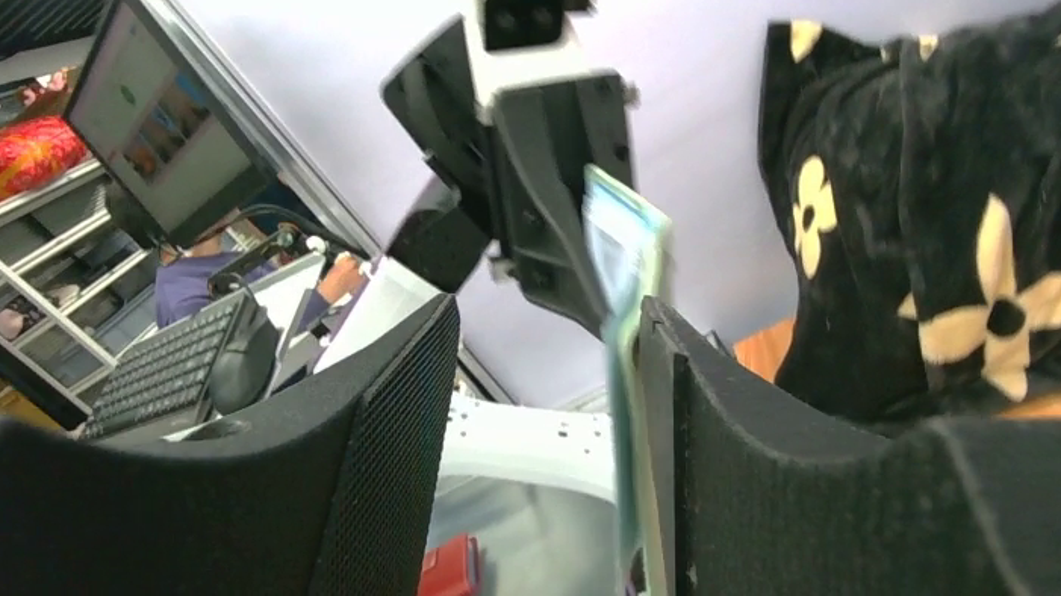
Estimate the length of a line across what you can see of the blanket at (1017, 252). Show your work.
Real size ≈ 31.4 cm
Edge pixels: (974, 28), (1045, 393)
Size in the image = √((1045 − 974)² + (393 − 28)²) = 372 px
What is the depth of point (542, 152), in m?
0.291
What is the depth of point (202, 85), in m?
0.584
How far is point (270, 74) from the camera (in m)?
0.728
